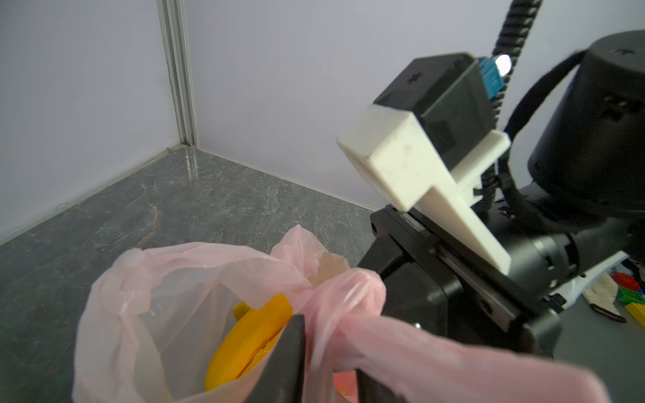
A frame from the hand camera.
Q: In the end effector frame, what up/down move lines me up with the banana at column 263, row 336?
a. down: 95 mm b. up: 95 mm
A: a
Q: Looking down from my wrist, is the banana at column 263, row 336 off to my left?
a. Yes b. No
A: a
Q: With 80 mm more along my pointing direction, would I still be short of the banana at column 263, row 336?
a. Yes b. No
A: b
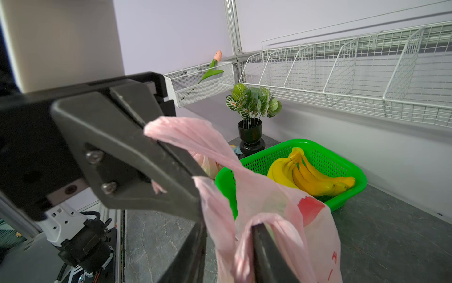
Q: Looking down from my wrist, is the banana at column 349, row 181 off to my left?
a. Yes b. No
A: b
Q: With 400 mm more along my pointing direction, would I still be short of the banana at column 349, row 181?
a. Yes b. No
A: b
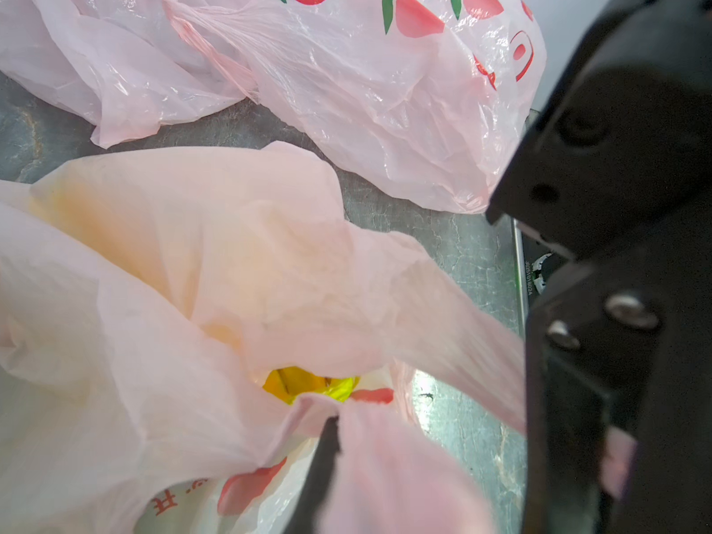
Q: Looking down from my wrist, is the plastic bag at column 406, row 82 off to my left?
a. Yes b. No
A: b
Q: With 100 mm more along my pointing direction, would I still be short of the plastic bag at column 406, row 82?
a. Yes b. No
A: a
